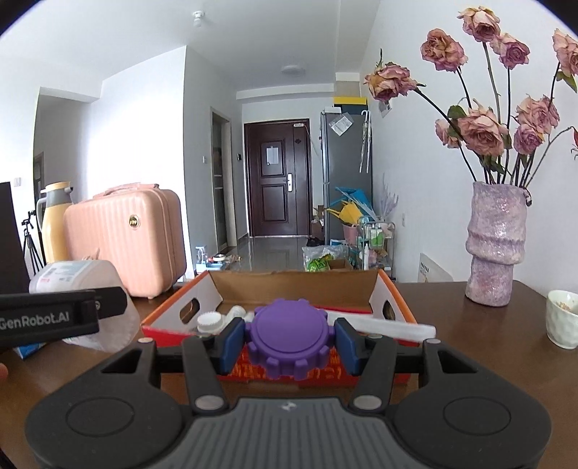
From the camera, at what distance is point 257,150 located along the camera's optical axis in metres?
4.539

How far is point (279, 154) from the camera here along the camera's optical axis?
14.825ft

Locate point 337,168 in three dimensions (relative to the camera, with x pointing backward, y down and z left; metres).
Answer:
(-2.859, -1.036, -0.536)

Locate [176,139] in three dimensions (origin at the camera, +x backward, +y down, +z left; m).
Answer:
(-2.465, -1.293, 1.204)

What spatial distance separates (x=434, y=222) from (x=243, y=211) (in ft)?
12.486

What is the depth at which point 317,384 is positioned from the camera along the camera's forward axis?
284 mm

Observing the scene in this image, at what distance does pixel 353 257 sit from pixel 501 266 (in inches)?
79.65

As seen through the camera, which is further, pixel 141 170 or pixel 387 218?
pixel 141 170

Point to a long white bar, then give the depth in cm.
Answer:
(390, 328), 25.4 cm

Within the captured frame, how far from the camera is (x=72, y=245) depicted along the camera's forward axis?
0.501 m

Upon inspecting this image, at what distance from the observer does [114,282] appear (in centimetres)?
15.0

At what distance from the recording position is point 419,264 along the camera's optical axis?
1.428 metres

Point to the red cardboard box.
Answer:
[241, 369]

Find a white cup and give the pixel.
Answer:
(563, 319)

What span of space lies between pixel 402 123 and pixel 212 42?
230.1 cm

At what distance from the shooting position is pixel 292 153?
448.7 cm

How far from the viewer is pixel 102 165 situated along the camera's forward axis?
2.607m

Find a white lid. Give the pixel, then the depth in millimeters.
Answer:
(211,323), 357 millimeters

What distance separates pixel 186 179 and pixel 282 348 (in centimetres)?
291.5

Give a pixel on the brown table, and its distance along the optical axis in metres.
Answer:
(469,336), 0.348 metres

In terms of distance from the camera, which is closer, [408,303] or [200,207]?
[408,303]

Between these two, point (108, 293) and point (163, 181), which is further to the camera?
point (163, 181)
